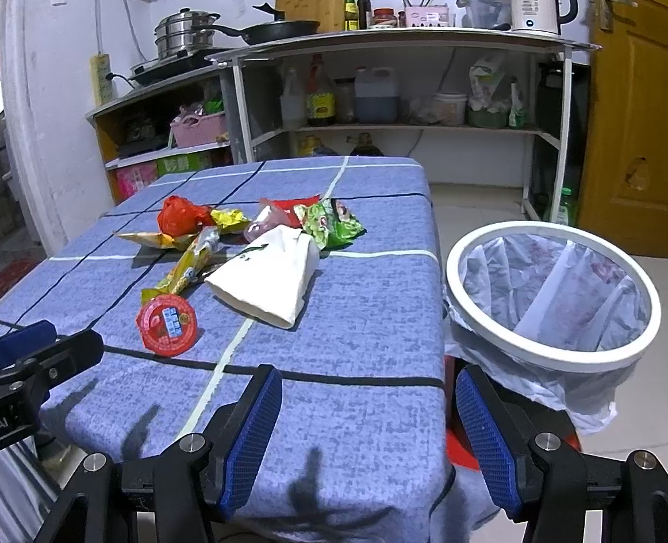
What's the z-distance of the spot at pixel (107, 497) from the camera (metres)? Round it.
about 0.05 metres
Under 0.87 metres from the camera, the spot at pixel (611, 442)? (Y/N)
Y
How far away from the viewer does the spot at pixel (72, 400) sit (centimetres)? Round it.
about 20 centimetres
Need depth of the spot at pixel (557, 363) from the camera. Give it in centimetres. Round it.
about 23 centimetres
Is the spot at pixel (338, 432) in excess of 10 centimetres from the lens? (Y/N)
Y
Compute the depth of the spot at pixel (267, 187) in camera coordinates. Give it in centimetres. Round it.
about 56 centimetres
